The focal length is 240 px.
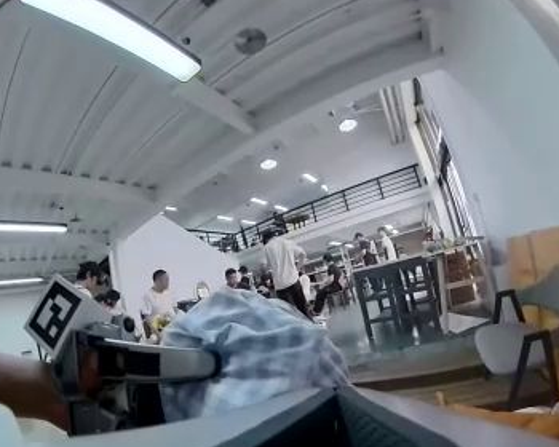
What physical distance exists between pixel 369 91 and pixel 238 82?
1.194 m

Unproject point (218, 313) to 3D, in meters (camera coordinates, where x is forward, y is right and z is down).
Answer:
(0.212, -0.059, 0.080)

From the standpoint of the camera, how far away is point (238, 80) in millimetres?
2138

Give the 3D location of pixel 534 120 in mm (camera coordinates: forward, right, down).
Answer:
(781, 1204, -601)

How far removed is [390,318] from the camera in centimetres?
215.8

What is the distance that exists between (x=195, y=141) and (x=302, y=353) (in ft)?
9.915

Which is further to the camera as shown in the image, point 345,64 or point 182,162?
point 182,162

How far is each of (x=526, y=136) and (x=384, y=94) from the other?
489.7cm

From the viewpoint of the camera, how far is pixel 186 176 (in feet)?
10.259

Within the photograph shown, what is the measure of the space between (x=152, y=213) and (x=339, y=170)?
4.169 metres

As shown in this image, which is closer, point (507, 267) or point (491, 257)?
point (507, 267)

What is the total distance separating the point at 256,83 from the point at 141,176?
6.454ft

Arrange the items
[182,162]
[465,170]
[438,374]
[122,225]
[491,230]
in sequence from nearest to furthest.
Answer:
[438,374] < [491,230] < [465,170] < [182,162] < [122,225]

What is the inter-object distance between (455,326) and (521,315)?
0.958m

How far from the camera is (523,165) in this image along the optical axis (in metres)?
1.000

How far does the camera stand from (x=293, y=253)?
327.7cm

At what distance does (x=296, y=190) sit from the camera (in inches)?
233.69

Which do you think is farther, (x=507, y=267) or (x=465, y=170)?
(x=465, y=170)

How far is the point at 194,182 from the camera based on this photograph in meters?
3.146

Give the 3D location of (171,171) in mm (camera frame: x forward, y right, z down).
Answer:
(3283, -1451, -717)

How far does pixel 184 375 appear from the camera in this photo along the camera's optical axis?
6.62 inches

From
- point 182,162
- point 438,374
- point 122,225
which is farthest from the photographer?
point 122,225

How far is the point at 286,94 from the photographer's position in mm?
2408
